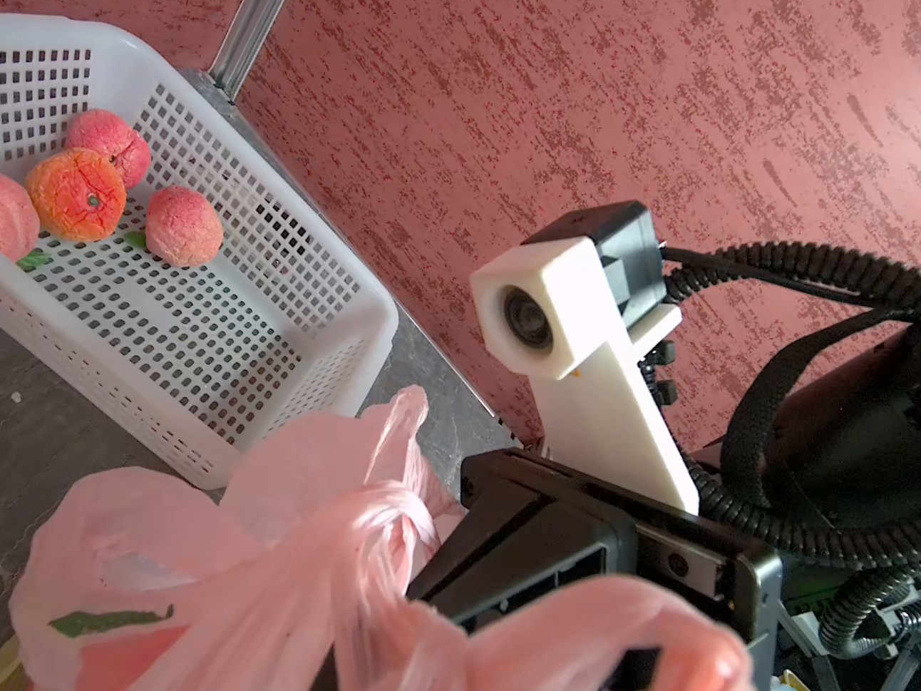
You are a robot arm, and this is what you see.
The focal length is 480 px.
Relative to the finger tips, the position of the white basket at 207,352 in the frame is higher.
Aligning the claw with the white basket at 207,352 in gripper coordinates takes 19.4 centimetres to the left and 9.8 centimetres down.
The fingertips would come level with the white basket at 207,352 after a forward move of 32.8 centimetres.
